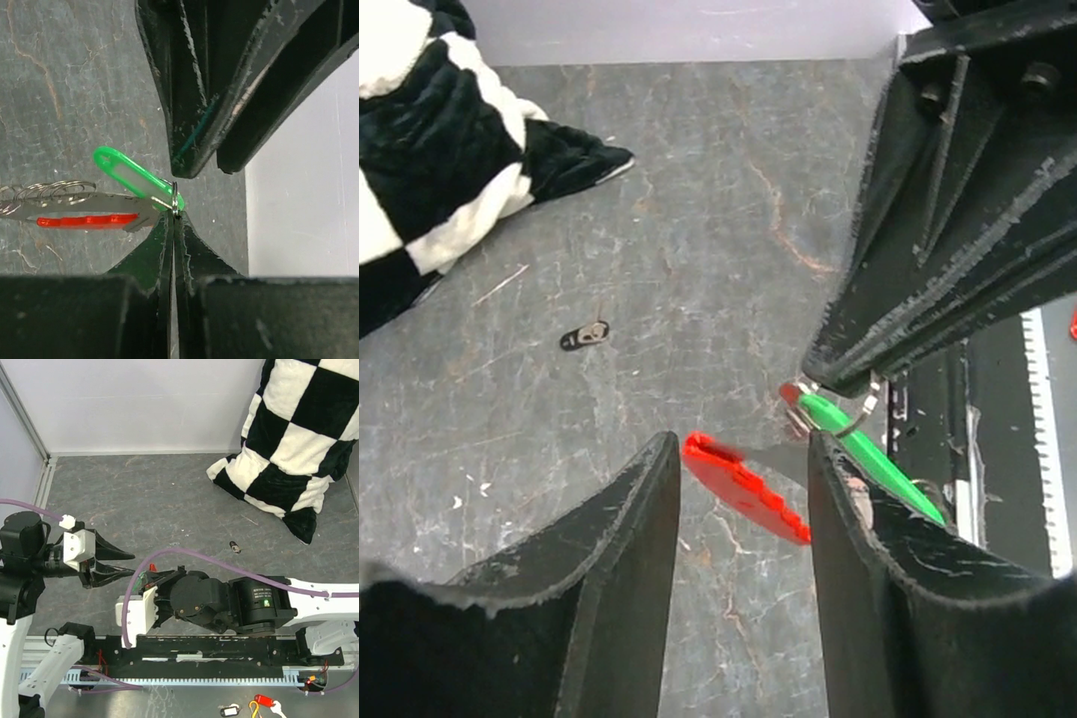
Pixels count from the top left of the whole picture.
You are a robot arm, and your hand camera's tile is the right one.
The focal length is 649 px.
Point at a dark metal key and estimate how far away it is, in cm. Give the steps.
Position in the image: (585, 335)
Edges: (559, 346), (610, 327)
Size in the image = √((610 - 559)² + (346 - 327)²) = 54 px
True size ≈ 5.0 cm
Depth = focal length · true size / size in the image = 649 · 5.0 / 54 = 60.1 cm
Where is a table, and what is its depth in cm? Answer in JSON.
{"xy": [479, 433], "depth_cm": 56.9}
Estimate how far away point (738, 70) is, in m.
0.810
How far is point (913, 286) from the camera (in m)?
0.144
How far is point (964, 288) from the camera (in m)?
0.133
